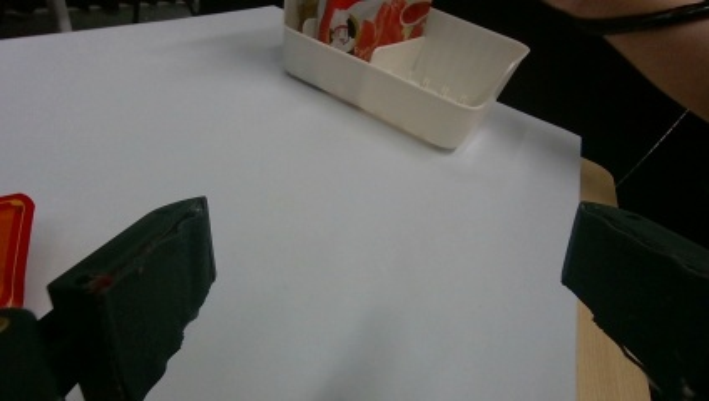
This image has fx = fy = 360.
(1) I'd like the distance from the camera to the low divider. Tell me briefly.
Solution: Somewhere near 39.7 centimeters.
